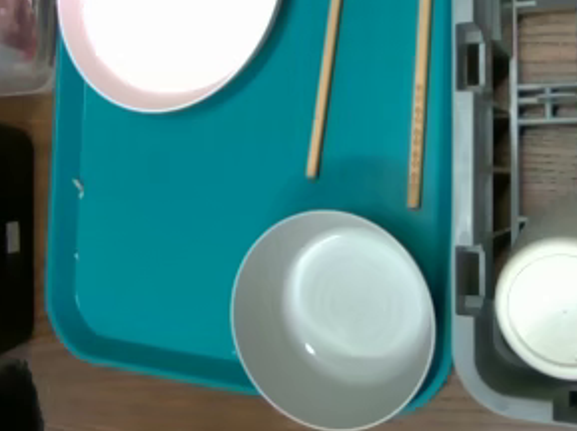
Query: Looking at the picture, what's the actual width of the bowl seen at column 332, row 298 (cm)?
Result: 11.5 centimeters.
